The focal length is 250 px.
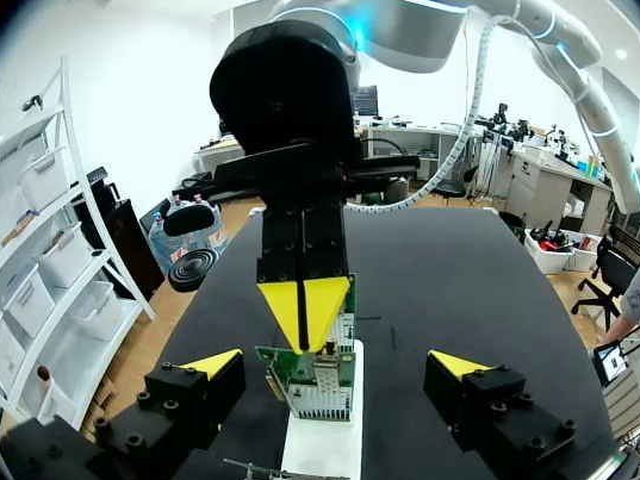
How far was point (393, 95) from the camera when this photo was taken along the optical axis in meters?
2.413

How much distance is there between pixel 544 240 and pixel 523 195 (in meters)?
0.374

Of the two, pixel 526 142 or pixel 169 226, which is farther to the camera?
pixel 526 142

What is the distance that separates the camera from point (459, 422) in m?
0.059

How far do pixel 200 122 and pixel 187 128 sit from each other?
26.0 centimetres

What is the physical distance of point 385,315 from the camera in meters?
0.344

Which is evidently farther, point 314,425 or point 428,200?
point 428,200

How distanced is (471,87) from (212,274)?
10.544 feet

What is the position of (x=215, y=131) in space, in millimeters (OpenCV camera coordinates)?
(-1356, -1420, 2832)

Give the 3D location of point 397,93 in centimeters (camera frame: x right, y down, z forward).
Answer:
(83.8, -167.7, 238.9)

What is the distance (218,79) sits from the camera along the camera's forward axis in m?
0.090

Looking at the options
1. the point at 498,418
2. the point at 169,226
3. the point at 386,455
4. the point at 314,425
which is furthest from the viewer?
the point at 169,226

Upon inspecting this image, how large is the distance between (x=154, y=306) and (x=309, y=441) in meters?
1.770

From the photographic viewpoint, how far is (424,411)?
211 millimetres

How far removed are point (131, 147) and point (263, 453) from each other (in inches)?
95.53

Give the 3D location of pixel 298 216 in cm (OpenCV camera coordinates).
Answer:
(-1.2, -1.3, 14.0)

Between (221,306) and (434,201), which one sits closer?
(221,306)

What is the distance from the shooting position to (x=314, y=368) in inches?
5.94

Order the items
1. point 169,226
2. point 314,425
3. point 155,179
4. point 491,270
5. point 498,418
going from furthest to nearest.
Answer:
point 155,179
point 169,226
point 491,270
point 314,425
point 498,418

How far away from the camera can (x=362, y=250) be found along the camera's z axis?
0.486 meters

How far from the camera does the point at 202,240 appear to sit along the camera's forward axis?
72.98 inches

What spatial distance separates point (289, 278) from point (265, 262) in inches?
0.67

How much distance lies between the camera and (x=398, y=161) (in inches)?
5.42
